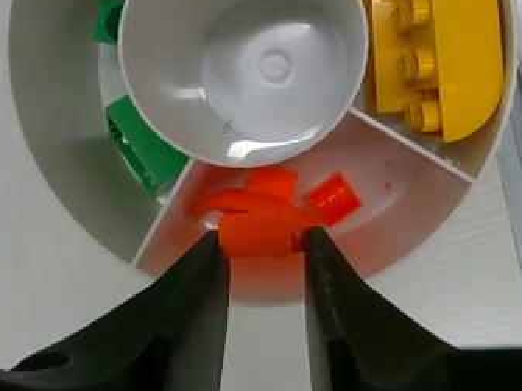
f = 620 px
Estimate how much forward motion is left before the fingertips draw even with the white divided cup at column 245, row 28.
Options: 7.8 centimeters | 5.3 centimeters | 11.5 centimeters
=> 11.5 centimeters
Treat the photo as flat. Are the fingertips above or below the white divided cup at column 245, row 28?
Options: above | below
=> below
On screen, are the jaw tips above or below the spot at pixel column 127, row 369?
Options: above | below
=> above
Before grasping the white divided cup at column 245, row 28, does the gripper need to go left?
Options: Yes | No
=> Yes
